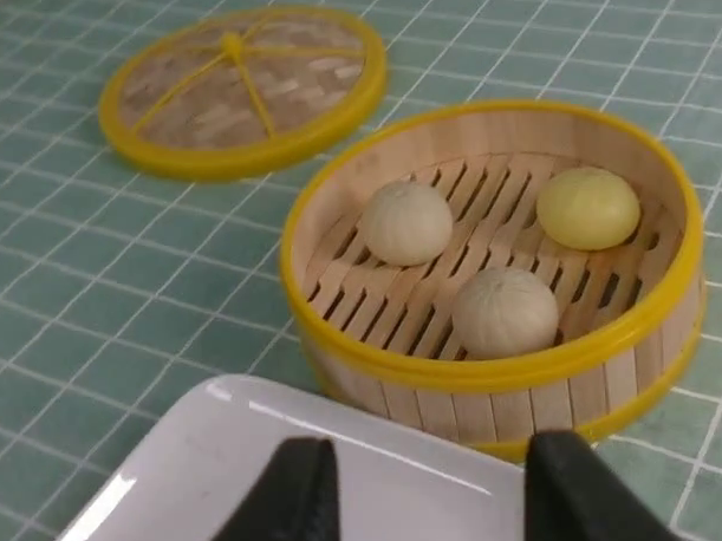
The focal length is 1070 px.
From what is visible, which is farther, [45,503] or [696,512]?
[45,503]

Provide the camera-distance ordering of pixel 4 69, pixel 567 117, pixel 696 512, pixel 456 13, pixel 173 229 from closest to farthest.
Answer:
1. pixel 696 512
2. pixel 567 117
3. pixel 173 229
4. pixel 456 13
5. pixel 4 69

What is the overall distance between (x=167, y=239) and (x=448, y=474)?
0.953 ft

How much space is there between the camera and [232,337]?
24.64 inches

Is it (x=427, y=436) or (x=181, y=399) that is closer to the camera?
(x=427, y=436)

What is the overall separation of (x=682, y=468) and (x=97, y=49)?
0.65 metres

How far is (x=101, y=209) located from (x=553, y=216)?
33.6cm

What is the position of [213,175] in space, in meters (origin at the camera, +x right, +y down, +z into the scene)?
(-0.102, -0.066, 0.743)

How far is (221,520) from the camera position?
0.52 metres

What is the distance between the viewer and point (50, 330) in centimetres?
66.3

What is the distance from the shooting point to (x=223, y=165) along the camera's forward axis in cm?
73.5

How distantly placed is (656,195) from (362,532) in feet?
0.79

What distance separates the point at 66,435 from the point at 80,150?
0.963 feet

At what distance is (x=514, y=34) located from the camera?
81.7cm

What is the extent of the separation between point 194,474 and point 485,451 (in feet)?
0.48

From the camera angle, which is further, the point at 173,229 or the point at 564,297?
the point at 173,229

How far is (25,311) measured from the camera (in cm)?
68.2

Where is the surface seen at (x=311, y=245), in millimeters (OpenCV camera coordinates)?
(-28, -15, 610)

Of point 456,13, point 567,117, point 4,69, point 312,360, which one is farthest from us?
point 4,69

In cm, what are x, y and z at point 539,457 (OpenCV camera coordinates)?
(1.8, 1.9, 10.8)

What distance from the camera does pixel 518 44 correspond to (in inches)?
31.77

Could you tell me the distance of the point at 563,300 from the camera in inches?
21.92

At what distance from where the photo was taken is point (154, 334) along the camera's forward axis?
641mm
